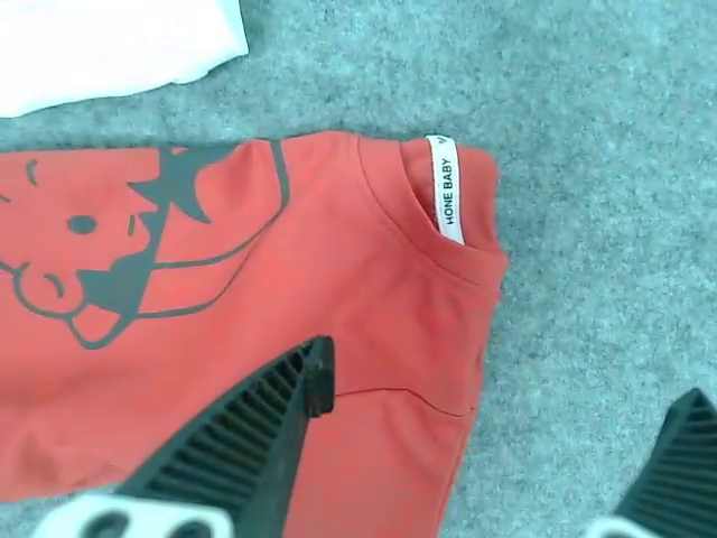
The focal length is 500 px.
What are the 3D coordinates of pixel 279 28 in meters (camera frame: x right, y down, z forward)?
(-0.040, -0.106, 0.224)

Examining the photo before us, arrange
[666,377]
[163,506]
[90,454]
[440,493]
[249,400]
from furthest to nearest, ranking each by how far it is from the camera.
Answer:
[666,377]
[440,493]
[90,454]
[249,400]
[163,506]

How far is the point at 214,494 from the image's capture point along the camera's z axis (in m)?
0.083

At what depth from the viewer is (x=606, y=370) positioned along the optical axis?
0.250m

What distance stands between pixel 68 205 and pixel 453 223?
15.5cm

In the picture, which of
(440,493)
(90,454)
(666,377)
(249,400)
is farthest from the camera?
(666,377)

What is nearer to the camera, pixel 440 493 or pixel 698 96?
pixel 440 493

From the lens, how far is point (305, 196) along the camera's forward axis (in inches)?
8.19

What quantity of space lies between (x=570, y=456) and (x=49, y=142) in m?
0.273

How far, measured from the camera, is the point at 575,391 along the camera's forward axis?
24.7 cm

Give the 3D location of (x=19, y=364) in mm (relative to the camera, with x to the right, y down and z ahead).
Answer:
(-135, 37, 195)

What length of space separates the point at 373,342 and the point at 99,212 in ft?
0.405

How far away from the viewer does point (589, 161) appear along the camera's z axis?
0.814 ft

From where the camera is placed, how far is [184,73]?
206mm

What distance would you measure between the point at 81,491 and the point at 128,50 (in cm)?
17.5

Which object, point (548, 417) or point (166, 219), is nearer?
point (166, 219)

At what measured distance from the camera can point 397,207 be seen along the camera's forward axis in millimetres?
204

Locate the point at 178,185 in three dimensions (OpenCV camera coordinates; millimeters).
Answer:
(-78, -35, 209)

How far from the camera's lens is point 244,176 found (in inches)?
8.29

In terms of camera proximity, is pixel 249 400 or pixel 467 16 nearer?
pixel 249 400

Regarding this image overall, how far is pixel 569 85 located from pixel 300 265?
158 millimetres

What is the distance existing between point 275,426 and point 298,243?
0.375 feet

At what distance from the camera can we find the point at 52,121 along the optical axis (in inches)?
8.22
